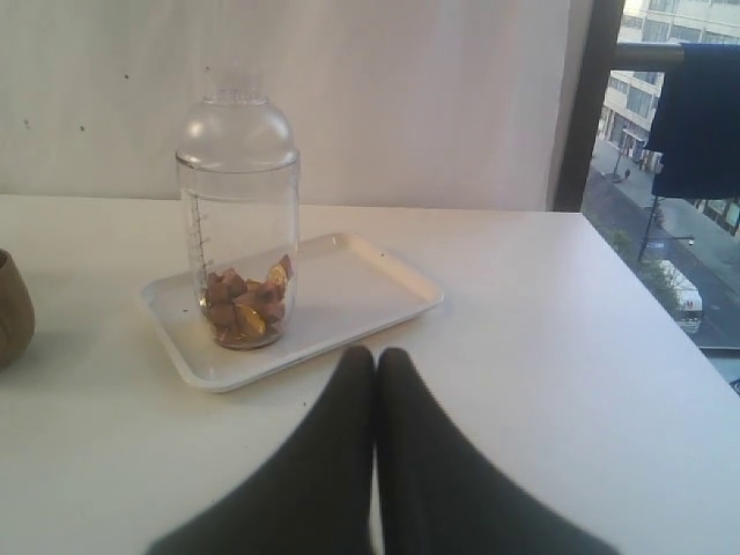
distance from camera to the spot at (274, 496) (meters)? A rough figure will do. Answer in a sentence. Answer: I'd estimate 0.07 metres.
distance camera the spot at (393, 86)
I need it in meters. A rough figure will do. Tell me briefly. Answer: Roughly 0.68 metres.
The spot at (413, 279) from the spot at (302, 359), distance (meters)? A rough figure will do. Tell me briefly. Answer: Looks like 0.15 metres.
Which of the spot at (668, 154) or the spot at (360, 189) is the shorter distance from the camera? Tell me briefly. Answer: Looks like the spot at (360, 189).
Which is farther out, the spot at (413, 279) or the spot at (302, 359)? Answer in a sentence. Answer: The spot at (413, 279), it's more distant.
